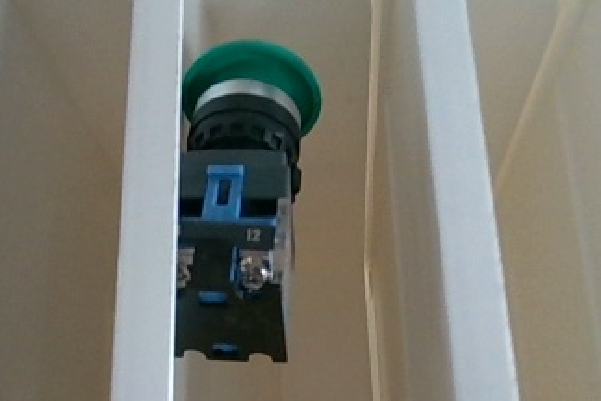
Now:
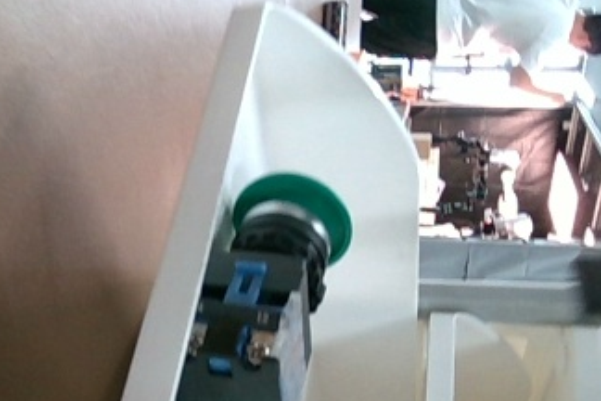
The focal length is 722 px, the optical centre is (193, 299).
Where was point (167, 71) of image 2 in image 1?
out of view
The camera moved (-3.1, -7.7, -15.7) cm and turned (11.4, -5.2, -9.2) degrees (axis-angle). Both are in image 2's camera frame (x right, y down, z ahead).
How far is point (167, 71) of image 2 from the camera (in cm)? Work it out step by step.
In image 1: out of view, so can't triangulate
Depth by eye ≈ 39.4 cm
